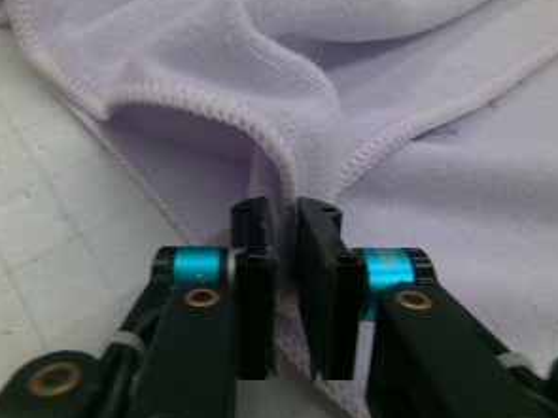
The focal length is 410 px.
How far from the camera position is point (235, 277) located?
0.08m

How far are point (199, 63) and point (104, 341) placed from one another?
7.5 cm

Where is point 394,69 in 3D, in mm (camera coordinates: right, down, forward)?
(46, -57, 171)

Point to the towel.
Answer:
(258,108)

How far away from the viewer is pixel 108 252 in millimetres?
108

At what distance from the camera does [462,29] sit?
0.20 m

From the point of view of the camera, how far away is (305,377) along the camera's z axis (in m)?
0.10

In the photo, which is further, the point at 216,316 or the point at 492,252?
the point at 492,252

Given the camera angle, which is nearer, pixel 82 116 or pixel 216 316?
pixel 216 316

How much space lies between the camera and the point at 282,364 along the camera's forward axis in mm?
90

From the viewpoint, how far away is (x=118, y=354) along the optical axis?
0.06 metres

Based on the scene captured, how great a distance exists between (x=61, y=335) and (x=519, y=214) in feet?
0.42

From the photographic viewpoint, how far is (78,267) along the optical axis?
0.10 metres

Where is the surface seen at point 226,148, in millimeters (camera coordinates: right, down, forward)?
(-14, -16, 109)

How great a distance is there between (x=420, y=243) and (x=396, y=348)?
53 mm

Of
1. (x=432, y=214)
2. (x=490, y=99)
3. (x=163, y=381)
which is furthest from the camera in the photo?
(x=490, y=99)

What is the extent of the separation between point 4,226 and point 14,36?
89 mm

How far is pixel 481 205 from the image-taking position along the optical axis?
124 mm
